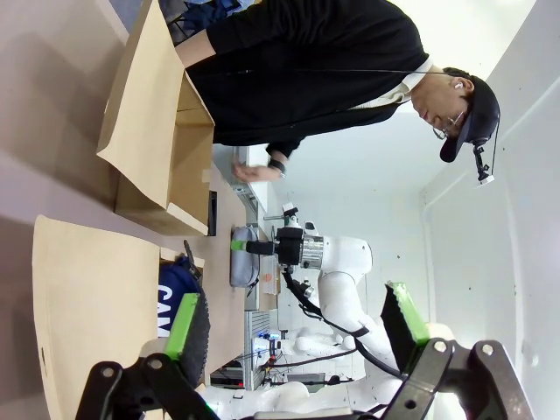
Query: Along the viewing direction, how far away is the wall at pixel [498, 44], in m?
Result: Estimated at 1.829 m.
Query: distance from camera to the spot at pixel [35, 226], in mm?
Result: Around 200 mm.
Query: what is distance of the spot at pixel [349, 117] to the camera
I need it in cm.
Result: The camera is 75.9 cm from the spot at pixel [349, 117].
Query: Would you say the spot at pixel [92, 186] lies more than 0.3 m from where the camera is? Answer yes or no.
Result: yes
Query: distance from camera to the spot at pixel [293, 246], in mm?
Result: About 752 mm.
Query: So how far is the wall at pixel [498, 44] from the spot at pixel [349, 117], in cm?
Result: About 219.8 cm apart.
